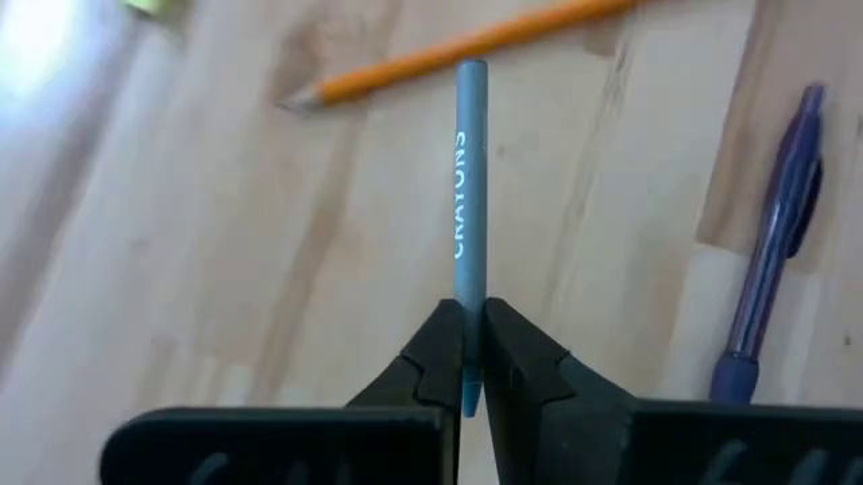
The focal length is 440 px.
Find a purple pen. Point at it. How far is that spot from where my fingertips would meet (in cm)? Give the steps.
Where the fingertips would meet: at (474, 323), depth ≈ 11.0 cm
Purple pen: at (771, 243), depth ≈ 14.4 cm
Forward = object depth - fingertip depth = 14.4 - 11.0 = 3.4 cm
Right of the fingertips ≈ 10.2 cm
Down from the fingertips ≈ -2.0 cm
Straight-line distance = √(forward² + right² + down²) = √(3.4² + 10.2² + (-2.0)²) = 10.9 cm
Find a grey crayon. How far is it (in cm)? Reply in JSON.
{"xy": [467, 202], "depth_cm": 9.8}
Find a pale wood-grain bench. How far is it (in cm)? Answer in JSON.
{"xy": [202, 270], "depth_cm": 15.6}
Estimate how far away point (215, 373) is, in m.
0.150
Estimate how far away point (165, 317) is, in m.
0.154
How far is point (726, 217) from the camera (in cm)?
14.8
